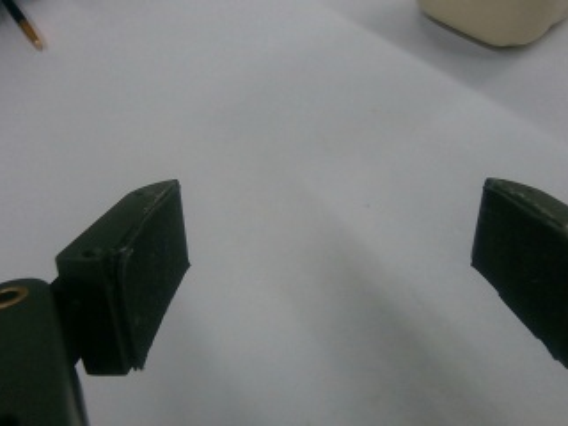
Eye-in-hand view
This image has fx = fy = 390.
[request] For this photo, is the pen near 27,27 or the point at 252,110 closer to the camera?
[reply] The point at 252,110.
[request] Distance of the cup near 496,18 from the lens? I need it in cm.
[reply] 19.9 cm.
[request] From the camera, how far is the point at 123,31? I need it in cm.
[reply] 29.1 cm.
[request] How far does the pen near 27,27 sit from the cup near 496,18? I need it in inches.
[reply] 13.2 in.
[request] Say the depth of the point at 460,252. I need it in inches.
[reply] 6.1 in.
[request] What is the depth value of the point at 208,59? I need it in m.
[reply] 0.255 m.
